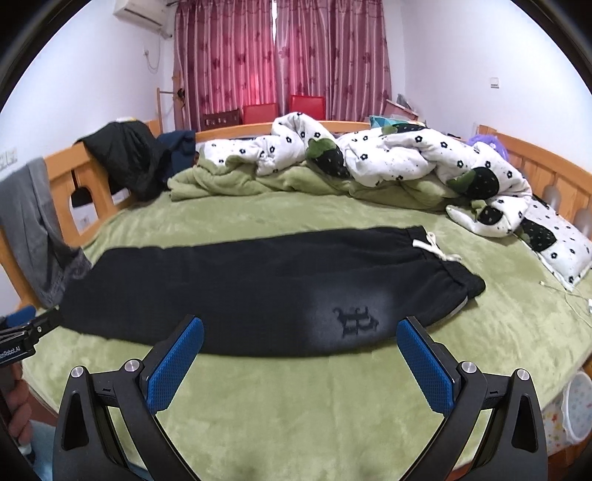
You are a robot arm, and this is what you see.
* **real distance point (x=244, y=256) to point (x=236, y=308):** 178 mm
* **front-most of point (x=244, y=256), point (x=236, y=308):** Point (x=236, y=308)
* **point-to-point distance point (x=221, y=277)–point (x=296, y=414):** 308 mm
* **point (x=296, y=414) depth:** 233 mm
* **distance point (x=347, y=108) to point (x=283, y=407):** 2626 mm
